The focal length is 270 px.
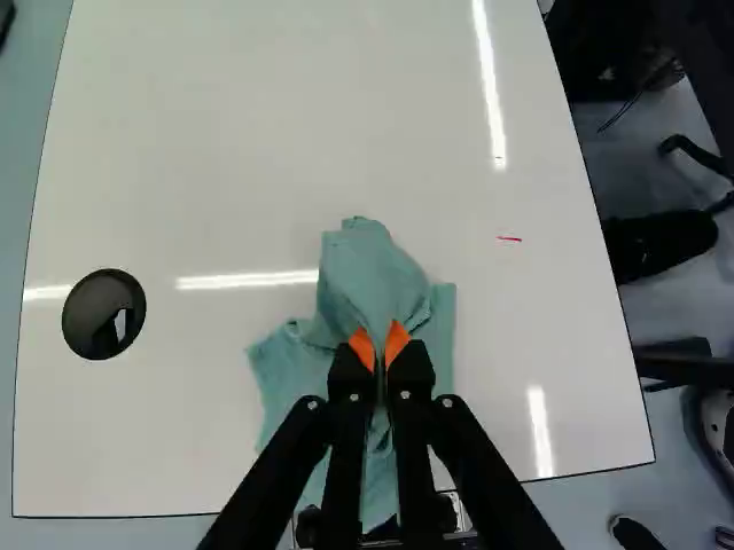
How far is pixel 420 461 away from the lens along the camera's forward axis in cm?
9.9

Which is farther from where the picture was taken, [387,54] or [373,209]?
[387,54]

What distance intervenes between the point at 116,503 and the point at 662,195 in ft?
5.812

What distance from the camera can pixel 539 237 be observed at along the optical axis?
0.893ft

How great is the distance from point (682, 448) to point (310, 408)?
151.0 cm

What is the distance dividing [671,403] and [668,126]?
3.887 ft

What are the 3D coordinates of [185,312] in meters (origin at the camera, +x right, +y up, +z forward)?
(-0.183, -0.025, 0.258)

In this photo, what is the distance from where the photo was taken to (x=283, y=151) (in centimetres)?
28.8

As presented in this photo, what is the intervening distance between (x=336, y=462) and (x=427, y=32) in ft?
1.397

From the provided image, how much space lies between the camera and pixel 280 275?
0.864 feet

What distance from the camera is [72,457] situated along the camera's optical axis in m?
0.230

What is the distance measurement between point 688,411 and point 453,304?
4.486 ft

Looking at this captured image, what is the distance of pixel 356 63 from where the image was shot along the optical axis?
0.307 metres

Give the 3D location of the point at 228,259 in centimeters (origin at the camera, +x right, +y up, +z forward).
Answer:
(-14.6, 2.6, 26.7)

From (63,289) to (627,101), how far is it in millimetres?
1904

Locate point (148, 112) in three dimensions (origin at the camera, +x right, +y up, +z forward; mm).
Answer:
(-257, 194, 299)

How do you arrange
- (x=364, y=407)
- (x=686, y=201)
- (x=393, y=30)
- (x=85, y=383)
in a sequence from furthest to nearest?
1. (x=686, y=201)
2. (x=393, y=30)
3. (x=85, y=383)
4. (x=364, y=407)

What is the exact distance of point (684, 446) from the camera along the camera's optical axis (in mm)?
950

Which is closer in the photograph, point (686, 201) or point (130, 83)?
point (130, 83)

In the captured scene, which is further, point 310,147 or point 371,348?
point 310,147

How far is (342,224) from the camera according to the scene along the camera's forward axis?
0.268 meters

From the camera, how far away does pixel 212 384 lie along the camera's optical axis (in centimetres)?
24.4

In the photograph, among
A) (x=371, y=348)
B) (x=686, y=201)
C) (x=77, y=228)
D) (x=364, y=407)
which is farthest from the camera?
(x=686, y=201)
